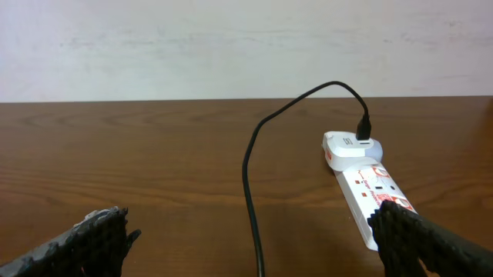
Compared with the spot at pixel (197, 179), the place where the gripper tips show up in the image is lower.
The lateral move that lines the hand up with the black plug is 15.9 cm right.
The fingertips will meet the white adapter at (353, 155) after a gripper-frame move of 14.2 cm right, 8.6 cm down and 21.8 cm forward.
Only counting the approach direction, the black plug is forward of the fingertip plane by 23.7 cm.
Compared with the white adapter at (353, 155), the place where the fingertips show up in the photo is lower.
